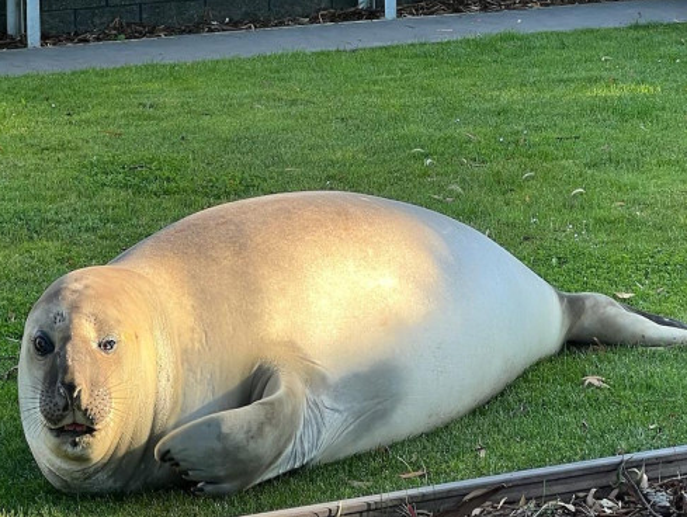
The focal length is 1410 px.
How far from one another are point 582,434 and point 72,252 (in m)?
3.11

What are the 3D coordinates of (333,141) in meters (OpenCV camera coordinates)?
(-0.06, -0.76, 9.08)

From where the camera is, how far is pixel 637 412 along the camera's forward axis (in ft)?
16.4

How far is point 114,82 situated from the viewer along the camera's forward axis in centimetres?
1098

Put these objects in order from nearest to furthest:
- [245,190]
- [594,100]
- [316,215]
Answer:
[316,215] → [245,190] → [594,100]

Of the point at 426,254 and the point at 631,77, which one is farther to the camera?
the point at 631,77

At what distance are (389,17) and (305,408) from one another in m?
9.52

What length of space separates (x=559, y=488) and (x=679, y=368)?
4.98 ft

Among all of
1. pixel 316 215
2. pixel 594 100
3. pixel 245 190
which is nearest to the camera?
pixel 316 215

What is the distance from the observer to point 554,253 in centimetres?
679

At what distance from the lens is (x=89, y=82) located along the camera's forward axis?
1095 centimetres

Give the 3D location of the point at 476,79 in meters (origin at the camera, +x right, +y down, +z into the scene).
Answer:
(1.02, -1.37, 10.80)

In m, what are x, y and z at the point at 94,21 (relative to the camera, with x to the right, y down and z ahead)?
(-2.34, -2.22, 13.21)

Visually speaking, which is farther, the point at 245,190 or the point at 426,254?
the point at 245,190

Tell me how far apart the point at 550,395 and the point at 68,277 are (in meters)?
1.85

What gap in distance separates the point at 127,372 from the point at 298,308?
2.31 ft

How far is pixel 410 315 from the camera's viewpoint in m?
4.89

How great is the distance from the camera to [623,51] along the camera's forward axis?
11527mm

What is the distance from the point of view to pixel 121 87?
424 inches

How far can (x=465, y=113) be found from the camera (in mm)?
9763

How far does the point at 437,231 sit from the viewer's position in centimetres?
528

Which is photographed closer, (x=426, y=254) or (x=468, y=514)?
(x=468, y=514)

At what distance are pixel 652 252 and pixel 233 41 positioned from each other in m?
6.66
